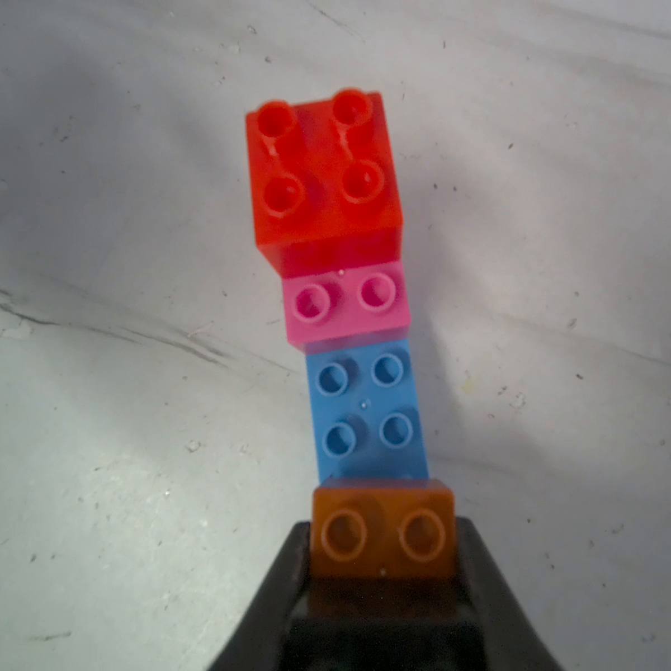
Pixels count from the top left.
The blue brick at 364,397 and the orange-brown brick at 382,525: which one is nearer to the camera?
The orange-brown brick.

